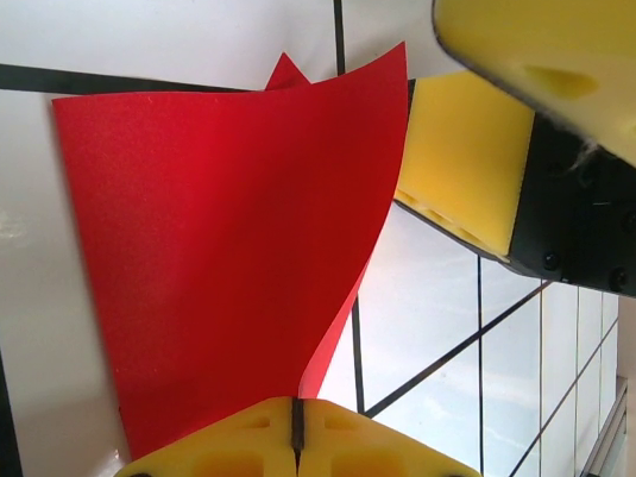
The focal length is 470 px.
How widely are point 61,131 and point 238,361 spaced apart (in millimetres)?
61

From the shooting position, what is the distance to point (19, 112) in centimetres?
7.5

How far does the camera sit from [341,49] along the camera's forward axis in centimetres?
14.0

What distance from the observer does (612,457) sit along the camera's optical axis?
546 mm

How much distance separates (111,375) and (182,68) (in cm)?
6.4

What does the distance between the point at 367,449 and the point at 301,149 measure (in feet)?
0.240

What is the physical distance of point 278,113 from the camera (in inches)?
4.49

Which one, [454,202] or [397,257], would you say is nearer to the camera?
[454,202]

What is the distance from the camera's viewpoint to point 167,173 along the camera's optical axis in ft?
0.309

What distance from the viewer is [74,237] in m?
0.082

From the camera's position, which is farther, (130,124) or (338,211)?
(338,211)

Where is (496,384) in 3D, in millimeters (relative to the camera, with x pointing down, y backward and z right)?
(77, -250, 94)

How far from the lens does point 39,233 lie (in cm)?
7.8

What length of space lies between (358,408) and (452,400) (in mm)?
74

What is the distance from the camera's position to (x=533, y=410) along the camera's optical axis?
0.303 metres

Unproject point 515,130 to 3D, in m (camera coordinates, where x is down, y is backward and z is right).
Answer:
(-0.031, -0.136, 0.056)

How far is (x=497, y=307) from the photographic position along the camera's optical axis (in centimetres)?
24.7

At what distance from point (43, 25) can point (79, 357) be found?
0.058m

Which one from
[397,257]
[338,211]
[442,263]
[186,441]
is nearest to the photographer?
[186,441]

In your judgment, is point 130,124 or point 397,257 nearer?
point 130,124

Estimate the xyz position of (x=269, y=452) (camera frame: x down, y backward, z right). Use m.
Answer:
(0.032, -0.068, -0.007)

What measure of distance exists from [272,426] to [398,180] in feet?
0.259

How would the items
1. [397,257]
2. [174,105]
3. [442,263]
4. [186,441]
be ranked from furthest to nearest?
1. [442,263]
2. [397,257]
3. [174,105]
4. [186,441]
